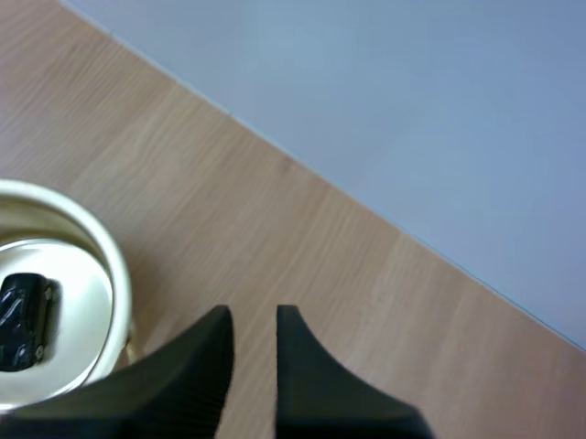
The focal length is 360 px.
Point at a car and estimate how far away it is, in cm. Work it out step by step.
Location: (22, 320)
Opposite edges: (27, 273), (27, 368)
Apparent size = 368 - 273 = 95 px
Real size ~ 6.4 cm
Distance from the camera = focal length * real size / apparent size = 360 * 6.4 / 95 = 24.3 cm
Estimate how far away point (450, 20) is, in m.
0.171
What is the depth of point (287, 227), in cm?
32.9
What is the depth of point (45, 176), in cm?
29.5
